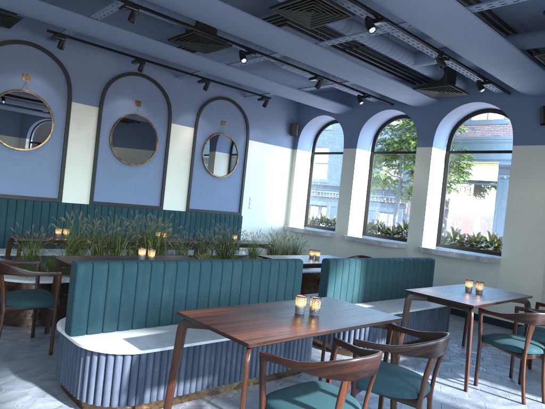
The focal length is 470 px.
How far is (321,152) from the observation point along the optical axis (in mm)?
10428

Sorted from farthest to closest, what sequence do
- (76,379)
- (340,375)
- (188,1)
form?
(188,1) > (76,379) > (340,375)

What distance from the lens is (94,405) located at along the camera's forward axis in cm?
300

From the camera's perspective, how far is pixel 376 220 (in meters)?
9.27

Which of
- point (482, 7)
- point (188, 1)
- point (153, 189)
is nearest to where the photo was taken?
point (482, 7)

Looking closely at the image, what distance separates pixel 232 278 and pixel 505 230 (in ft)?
15.8

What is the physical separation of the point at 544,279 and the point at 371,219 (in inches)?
135

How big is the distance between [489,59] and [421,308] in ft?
9.77

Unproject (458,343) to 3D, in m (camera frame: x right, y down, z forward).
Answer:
(2.27, 1.69, 5.77)

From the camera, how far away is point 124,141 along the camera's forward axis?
7.74m

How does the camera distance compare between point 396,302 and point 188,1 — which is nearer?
point 188,1

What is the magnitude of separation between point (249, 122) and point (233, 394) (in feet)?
22.0

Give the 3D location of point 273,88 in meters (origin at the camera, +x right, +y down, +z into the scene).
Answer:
(0.01, -1.97, 8.01)

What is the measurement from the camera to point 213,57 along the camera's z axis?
27.2ft

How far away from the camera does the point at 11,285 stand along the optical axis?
4630mm

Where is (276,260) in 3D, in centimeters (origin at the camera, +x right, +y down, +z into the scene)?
(4, 52, 441)

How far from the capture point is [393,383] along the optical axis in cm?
283

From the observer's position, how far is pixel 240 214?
374 inches

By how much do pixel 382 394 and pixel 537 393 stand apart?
237 centimetres

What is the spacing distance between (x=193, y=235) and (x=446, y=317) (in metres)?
4.68

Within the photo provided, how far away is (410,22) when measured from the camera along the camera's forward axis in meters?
4.72

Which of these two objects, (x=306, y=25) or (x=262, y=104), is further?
(x=262, y=104)

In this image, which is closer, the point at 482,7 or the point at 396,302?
the point at 482,7
